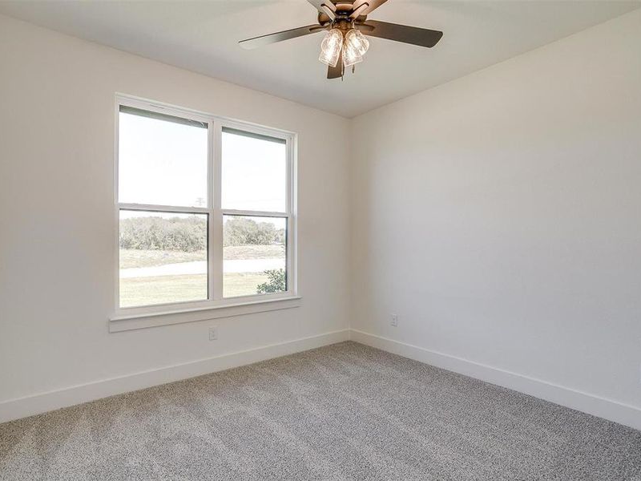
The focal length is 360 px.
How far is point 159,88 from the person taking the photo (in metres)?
2.88

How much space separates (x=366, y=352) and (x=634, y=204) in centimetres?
249

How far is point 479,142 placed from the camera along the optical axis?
10.3ft

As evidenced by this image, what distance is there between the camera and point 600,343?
2.50 m

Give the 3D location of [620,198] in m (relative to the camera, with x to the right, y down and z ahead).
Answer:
(1.93, -0.27, 2.42)

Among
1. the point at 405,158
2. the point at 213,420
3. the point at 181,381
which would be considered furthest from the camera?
the point at 405,158

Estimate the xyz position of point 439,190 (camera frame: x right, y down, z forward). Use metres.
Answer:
(1.11, -0.47, 3.45)

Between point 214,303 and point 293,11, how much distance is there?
2.38 m

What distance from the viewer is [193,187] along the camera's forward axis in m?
3.18

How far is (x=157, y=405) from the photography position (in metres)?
2.52

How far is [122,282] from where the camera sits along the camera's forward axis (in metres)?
2.79

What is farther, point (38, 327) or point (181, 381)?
point (181, 381)

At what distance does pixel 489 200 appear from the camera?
3.09 metres

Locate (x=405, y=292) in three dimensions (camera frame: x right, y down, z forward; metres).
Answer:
(0.86, 0.53, 3.73)

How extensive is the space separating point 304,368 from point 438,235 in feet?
5.76

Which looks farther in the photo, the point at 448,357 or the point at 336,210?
the point at 336,210

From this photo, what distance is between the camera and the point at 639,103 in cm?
235

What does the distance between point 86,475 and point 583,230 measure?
131 inches

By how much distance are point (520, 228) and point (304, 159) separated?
7.05ft

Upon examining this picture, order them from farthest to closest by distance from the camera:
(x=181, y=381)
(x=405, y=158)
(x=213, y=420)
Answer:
(x=405, y=158) → (x=181, y=381) → (x=213, y=420)

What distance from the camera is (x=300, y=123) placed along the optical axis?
385cm

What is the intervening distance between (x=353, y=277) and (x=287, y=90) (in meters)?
2.17

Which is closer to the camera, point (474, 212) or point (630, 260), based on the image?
point (630, 260)
